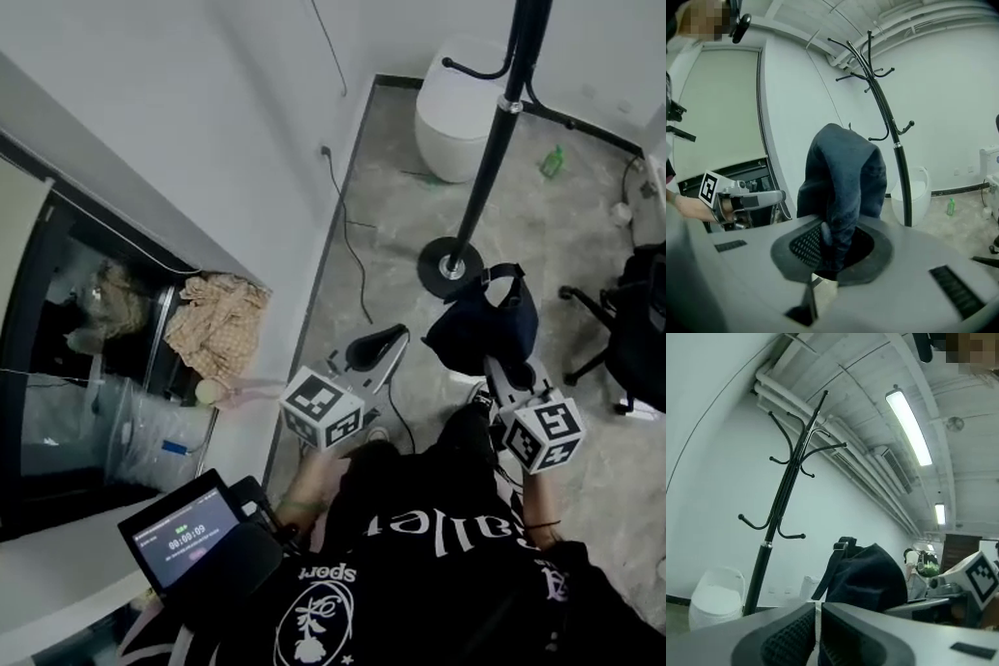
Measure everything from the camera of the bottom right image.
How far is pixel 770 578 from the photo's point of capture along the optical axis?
160.0cm

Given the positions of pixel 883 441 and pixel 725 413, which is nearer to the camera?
pixel 725 413

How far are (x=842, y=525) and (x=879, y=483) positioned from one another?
3.813ft

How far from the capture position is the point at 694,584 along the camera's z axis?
965 millimetres

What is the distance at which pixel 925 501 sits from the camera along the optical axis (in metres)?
3.583

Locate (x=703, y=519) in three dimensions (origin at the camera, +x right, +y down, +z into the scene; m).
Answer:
(-1.348, 0.155, 1.185)

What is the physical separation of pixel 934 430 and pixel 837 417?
1442mm

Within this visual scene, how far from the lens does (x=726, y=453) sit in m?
1.458

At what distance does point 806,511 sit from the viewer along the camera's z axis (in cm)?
214.7

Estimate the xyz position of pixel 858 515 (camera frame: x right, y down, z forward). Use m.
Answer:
(0.549, 0.315, 3.043)

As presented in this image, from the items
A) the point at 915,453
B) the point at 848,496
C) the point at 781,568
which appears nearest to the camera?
the point at 781,568

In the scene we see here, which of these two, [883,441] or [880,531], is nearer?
[883,441]

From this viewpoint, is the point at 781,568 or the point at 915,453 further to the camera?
the point at 915,453

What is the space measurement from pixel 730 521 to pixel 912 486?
353.9cm

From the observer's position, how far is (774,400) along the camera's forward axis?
5.530 ft

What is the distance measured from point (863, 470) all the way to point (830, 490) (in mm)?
742

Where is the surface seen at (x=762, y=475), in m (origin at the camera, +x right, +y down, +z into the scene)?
(-0.879, -0.330, 1.740)

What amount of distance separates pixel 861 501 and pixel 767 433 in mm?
2190

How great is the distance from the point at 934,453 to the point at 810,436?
2.471 meters

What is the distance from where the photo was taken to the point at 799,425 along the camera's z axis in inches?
85.49

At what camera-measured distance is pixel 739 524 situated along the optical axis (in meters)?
1.447

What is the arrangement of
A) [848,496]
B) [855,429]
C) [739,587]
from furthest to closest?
[848,496] > [855,429] > [739,587]

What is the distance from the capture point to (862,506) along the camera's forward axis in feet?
10.410
